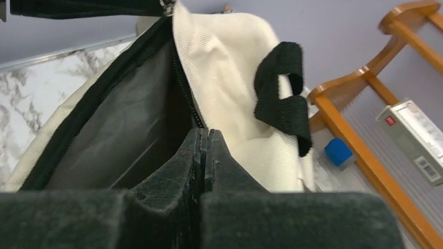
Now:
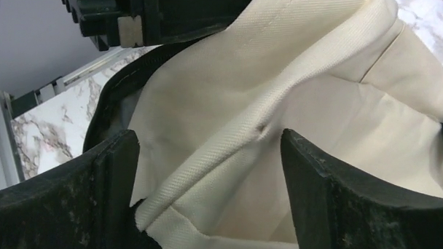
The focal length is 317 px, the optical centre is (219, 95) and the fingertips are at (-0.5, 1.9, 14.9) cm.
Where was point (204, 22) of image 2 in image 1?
[84, 6]
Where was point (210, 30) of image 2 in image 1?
[85, 15]
